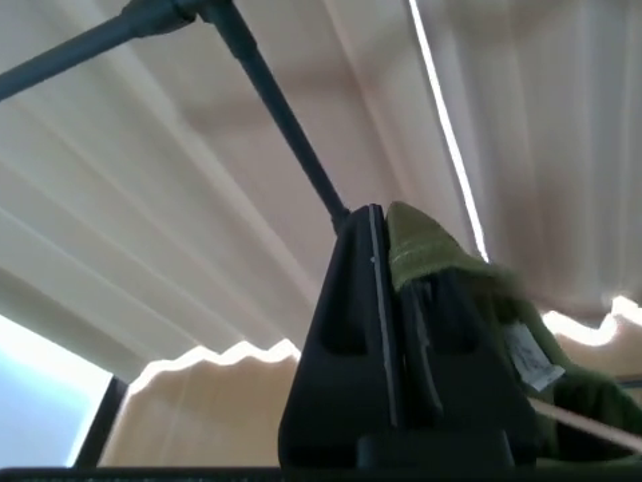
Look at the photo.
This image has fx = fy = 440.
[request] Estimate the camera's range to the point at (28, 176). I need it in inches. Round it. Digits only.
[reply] 36
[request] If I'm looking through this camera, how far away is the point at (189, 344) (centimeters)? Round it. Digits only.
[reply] 148
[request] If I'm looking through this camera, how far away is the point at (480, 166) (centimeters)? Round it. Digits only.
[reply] 72
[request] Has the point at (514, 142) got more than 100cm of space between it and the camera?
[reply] No
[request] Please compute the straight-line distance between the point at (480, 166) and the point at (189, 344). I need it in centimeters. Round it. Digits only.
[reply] 113
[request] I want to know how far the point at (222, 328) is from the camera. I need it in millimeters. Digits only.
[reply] 1355
